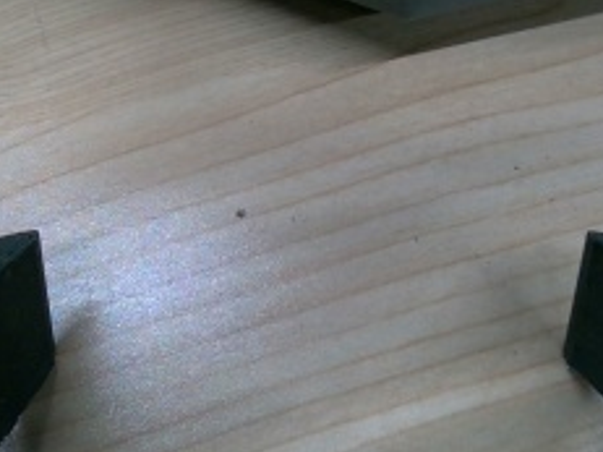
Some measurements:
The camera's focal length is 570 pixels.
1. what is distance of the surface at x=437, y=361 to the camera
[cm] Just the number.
13.0
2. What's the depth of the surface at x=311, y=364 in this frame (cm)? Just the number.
12.4
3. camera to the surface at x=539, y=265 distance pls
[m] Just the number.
0.147
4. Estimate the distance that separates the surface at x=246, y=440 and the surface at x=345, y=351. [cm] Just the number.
2.9
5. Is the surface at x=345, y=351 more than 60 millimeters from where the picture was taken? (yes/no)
yes
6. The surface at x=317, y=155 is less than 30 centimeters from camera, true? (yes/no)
yes
